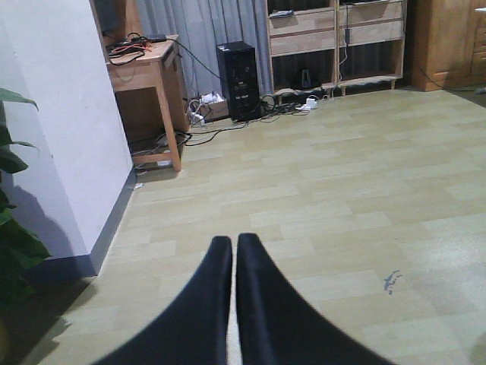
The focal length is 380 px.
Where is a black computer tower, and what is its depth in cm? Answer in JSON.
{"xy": [238, 80], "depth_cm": 303.6}
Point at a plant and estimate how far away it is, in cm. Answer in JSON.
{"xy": [11, 228], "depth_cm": 101.9}
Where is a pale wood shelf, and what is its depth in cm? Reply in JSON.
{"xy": [334, 34], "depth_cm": 322.5}
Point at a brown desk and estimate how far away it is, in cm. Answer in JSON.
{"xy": [148, 68], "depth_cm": 217.6}
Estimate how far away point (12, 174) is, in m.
1.349
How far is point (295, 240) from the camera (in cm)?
161.5
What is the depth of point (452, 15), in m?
3.046
